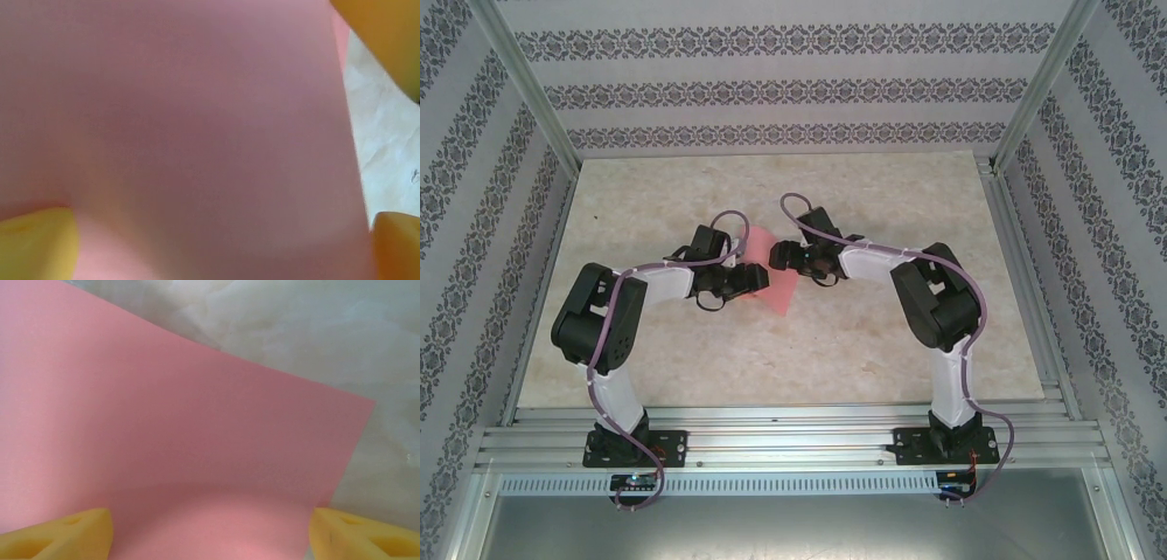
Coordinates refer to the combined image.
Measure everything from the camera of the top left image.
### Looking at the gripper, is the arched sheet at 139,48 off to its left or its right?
The answer is left.

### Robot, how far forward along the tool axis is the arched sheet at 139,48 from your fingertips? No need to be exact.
About 2cm.

